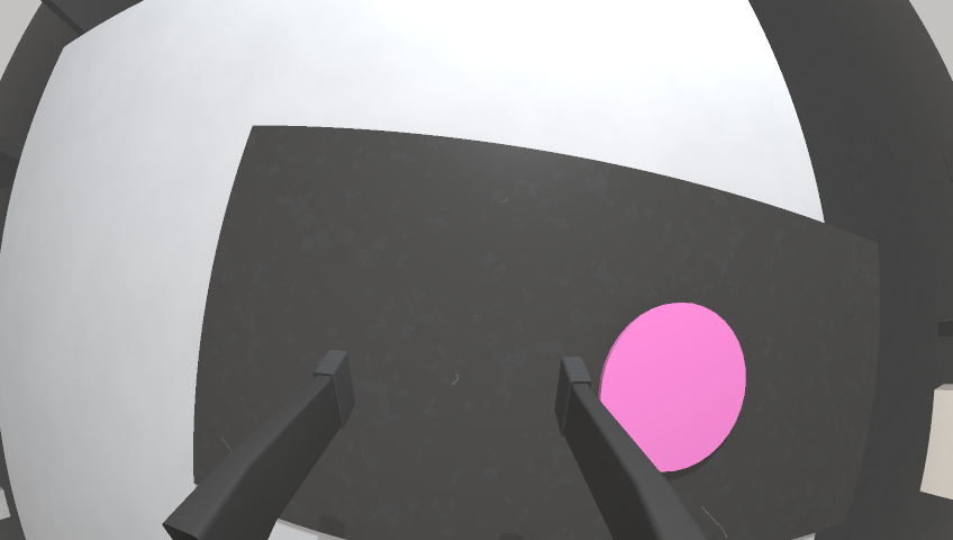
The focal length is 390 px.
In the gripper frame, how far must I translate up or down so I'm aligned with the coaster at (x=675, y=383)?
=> In the eye-in-hand camera, the up/down gap between the gripper's aim and the coaster is 1.2 inches down.
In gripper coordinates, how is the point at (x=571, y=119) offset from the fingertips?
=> The three-part move needed to put the fingertips on the point at (x=571, y=119) is 2.5 inches right, 4.2 inches up and 4.3 inches forward.
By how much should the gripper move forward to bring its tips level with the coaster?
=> Counting only the direction the gripper points, the coaster is ahead of the jaw tips by 1.5 inches.
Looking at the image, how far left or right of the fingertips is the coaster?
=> To line the gripper up with the coaster, it needs to move 4.6 inches right.
